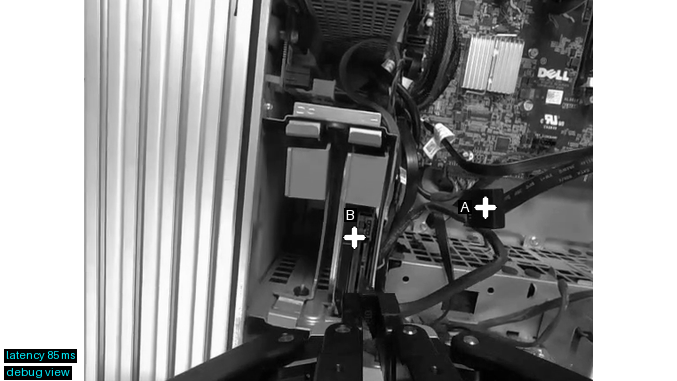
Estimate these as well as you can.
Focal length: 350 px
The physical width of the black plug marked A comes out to 0.5 inches.
